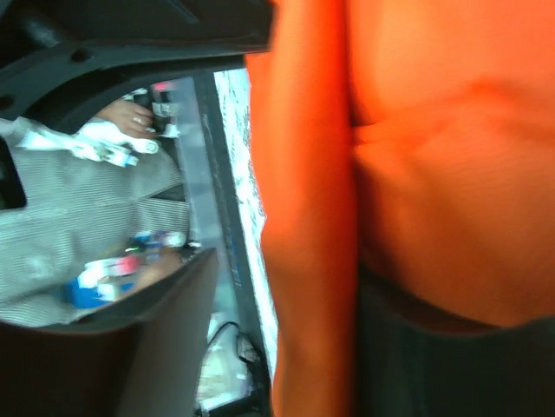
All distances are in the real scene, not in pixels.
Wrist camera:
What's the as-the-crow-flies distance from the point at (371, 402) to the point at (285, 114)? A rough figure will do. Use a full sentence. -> Going straight from the point at (371, 402) to the point at (285, 114) covers 8 cm.
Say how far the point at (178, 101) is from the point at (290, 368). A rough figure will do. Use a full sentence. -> The actual distance between the point at (178, 101) and the point at (290, 368) is close to 61 cm.
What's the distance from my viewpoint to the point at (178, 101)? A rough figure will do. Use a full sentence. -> The depth of the point at (178, 101) is 63 cm.
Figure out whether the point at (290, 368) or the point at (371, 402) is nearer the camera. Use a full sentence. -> Between the point at (371, 402) and the point at (290, 368), the lens is nearest to the point at (371, 402).
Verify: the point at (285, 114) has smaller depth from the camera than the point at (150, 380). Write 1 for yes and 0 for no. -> 0
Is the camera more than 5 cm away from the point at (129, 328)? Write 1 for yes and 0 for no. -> 1
